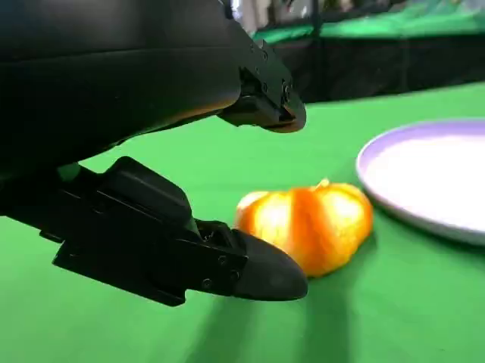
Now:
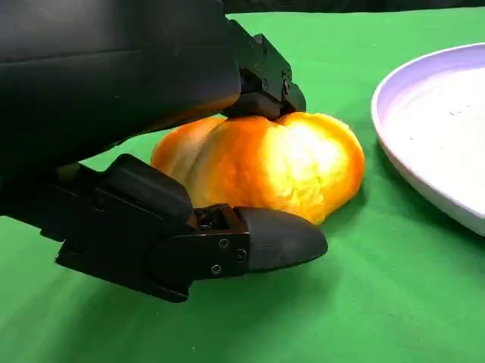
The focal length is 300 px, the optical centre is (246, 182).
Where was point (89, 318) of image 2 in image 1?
[225, 322]
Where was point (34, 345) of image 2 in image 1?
[197, 344]
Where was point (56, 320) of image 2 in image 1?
[203, 329]
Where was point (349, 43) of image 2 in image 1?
[320, 127]
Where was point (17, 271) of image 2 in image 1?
[153, 308]
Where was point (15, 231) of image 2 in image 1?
hidden
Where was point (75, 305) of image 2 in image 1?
[211, 318]
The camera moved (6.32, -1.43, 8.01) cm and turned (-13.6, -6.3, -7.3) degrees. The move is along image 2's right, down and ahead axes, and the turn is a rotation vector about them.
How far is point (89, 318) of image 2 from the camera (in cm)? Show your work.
In image 1: (225, 322)
Lens distortion: small
Without the rotation = (225, 322) rotated by (13.6, 6.3, 7.3) degrees = (247, 241)
Shift in x = 247 - 89 = 158 px
Pixels from centre = 247 - 246 = 1 px
Depth = (focal length * move right - pixels from centre * move ahead) / shift = (300 * 6.32 - 1 * 8.01) / 158 = (1896 - 8.01) / 158 = 1887.99 / 158 = 11.9 cm
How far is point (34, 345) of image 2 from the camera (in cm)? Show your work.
In image 1: (197, 344)
Lens distortion: small
Without the rotation = (197, 344) rotated by (13.6, 6.3, 7.3) degrees = (219, 255)
Shift in x = 219 - 34 = 185 px
Pixels from centre = 219 - 246 = -27 px
Depth = (focal length * move right - pixels from centre * move ahead) / shift = (300 * 6.32 - (-27) * 8.01) / 185 = (1896 - (-216.27)) / 185 = 2112.27 / 185 = 11.4 cm
